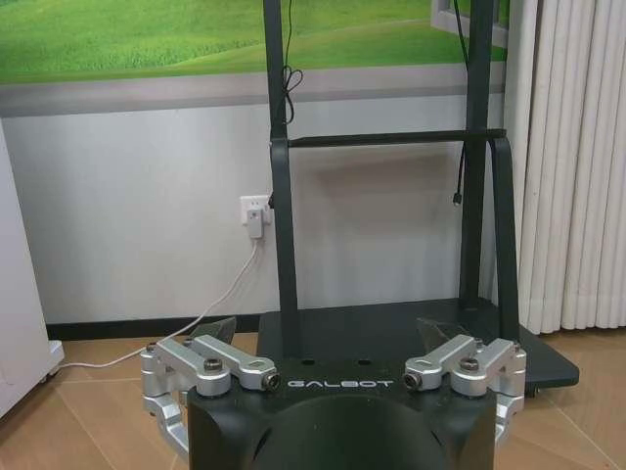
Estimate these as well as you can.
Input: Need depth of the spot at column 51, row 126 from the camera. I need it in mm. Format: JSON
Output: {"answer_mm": 1051}
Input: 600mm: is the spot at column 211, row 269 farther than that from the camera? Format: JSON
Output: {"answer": true}
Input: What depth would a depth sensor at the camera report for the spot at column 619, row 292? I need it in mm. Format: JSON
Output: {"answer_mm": 1055}
